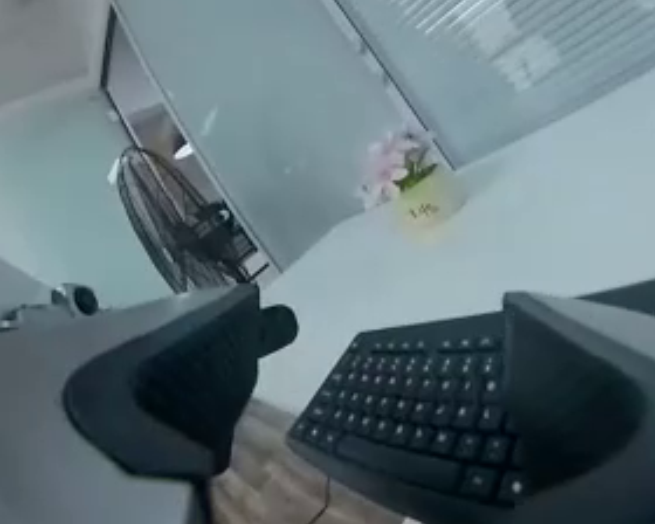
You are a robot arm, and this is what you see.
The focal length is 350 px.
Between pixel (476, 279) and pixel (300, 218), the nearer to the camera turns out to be pixel (476, 279).
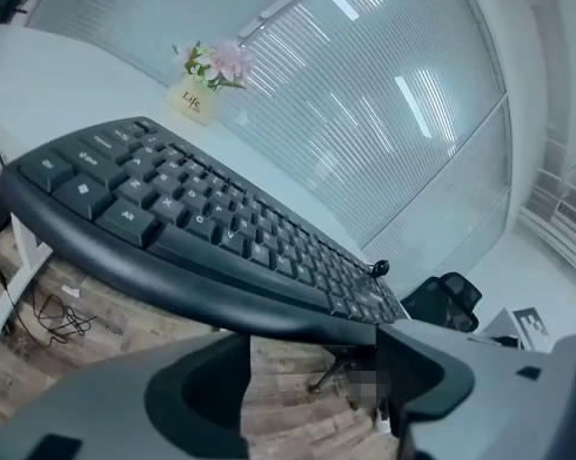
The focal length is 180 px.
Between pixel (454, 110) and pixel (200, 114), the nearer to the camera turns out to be pixel (200, 114).
